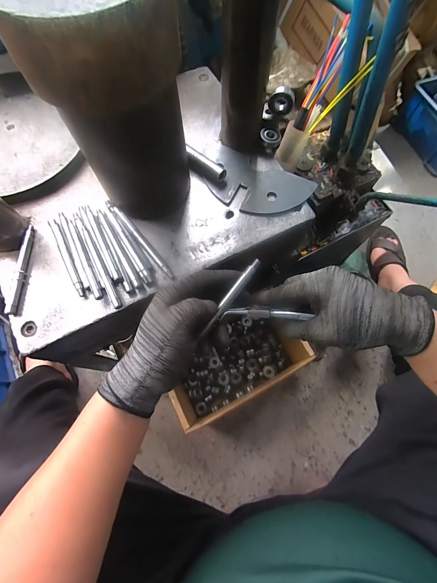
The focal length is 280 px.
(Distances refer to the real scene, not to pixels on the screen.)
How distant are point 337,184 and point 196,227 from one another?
0.321 meters

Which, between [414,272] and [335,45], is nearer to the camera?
[335,45]

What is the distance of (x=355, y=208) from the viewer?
544 millimetres

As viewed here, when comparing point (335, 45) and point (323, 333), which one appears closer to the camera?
point (323, 333)

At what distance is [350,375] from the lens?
2.582 feet

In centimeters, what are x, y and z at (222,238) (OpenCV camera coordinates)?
(0.6, -8.0, 41.8)

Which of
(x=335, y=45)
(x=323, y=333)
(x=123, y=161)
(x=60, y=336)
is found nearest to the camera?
(x=323, y=333)

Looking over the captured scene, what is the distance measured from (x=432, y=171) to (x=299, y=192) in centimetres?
90.9

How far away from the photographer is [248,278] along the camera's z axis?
0.996ft

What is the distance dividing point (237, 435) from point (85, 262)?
0.598 meters

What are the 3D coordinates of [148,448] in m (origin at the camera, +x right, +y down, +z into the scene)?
(-0.185, 0.415, 0.737)

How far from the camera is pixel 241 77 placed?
1.204 feet

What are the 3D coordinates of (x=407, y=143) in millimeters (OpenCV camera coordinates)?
(705, -550, 1036)

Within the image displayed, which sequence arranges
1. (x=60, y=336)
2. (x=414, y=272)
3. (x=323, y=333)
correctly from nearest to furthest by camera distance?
1. (x=323, y=333)
2. (x=60, y=336)
3. (x=414, y=272)

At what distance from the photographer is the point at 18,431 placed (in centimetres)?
33.1

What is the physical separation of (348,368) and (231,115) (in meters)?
0.708

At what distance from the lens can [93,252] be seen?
0.394 meters

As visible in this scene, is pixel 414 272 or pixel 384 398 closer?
pixel 384 398

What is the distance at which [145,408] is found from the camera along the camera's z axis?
0.274 m

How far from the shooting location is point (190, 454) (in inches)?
28.55

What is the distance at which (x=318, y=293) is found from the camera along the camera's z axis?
28.8cm

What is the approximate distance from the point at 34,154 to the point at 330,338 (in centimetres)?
51.4

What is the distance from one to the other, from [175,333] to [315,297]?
0.486 feet
